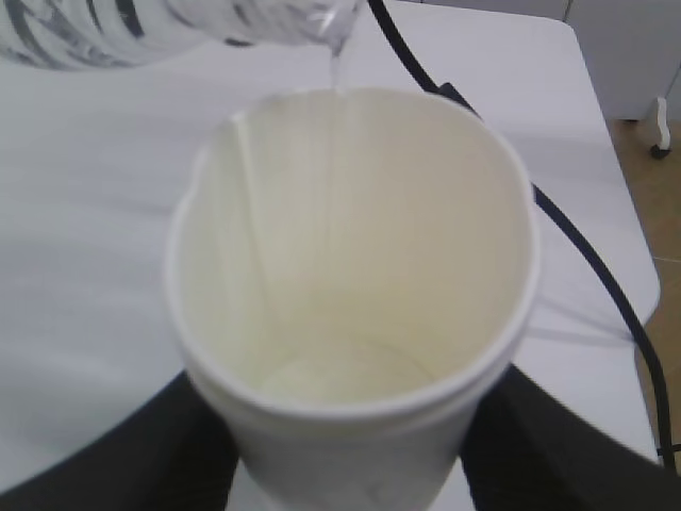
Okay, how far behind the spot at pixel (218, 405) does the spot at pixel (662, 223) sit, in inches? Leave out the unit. 48.8
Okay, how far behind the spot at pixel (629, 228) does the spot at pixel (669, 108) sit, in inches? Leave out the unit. 48.0
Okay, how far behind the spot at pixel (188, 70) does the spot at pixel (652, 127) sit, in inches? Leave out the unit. 42.7
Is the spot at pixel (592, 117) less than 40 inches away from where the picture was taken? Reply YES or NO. YES
